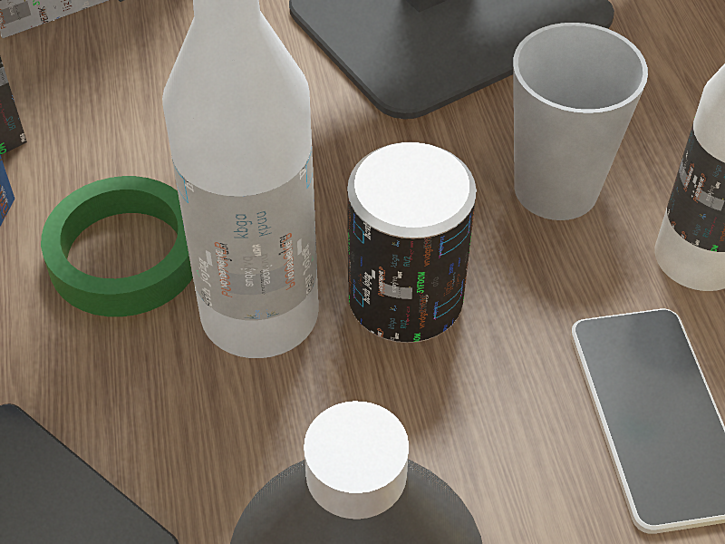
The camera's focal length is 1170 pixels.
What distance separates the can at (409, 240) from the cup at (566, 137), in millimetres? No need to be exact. 140 mm.
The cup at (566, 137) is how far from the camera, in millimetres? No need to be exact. 727 mm.
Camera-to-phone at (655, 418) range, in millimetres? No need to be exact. 694 mm.
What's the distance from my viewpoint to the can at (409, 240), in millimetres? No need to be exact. 655 mm.
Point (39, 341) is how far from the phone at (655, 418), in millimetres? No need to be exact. 381 mm.
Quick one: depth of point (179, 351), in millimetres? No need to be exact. 733 mm.
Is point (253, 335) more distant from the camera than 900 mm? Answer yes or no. No.
